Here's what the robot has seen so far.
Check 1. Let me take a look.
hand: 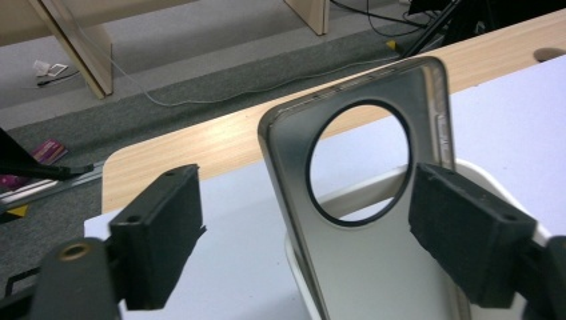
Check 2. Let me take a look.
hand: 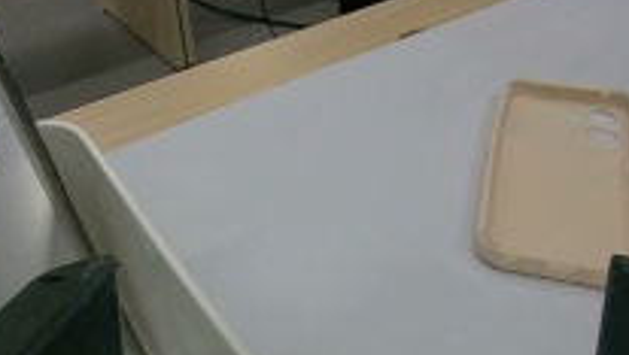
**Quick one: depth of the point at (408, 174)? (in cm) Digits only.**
38.1

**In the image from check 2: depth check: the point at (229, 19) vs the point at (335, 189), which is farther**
point at (229, 19)

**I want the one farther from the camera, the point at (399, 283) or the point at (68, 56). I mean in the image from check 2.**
point at (68, 56)

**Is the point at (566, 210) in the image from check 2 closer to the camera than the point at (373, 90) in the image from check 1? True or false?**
false

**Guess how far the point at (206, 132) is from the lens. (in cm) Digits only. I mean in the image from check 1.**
32.7

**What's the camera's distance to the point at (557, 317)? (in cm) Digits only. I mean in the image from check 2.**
29.4

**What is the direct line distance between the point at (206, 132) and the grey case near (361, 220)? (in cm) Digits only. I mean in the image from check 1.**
24.1

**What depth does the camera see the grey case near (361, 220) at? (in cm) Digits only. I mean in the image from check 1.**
12.8

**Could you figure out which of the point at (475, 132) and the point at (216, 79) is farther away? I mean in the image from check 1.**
point at (216, 79)

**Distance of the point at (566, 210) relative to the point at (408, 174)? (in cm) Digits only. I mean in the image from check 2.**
8.8

